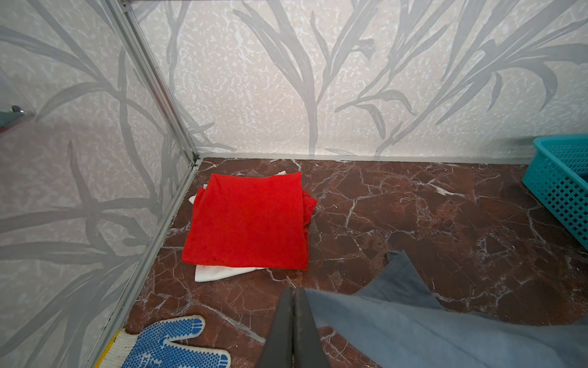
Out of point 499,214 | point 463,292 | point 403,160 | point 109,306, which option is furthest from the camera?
point 403,160

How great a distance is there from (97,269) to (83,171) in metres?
0.178

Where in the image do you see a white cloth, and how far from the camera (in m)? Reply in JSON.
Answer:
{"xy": [216, 273], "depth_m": 0.399}

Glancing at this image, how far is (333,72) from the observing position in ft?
1.601

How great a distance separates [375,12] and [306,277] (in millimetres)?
507

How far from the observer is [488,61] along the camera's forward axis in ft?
1.488

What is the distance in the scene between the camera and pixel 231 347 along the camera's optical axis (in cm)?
34.4

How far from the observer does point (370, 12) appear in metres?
0.404

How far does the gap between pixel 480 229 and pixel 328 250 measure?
0.346m

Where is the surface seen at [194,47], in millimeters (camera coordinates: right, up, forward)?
(-223, 284, 464)

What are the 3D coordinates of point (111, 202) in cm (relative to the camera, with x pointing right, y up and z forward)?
(-37.4, -3.8, 42.4)

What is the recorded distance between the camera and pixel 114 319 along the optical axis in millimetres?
419

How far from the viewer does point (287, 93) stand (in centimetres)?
52.9

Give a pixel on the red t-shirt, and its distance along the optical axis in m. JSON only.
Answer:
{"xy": [248, 223], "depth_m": 0.434}

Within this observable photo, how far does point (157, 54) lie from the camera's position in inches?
18.76

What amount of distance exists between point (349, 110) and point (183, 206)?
0.495m

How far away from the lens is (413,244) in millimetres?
445

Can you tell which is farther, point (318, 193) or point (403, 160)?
point (403, 160)

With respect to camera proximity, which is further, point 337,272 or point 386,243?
point 386,243
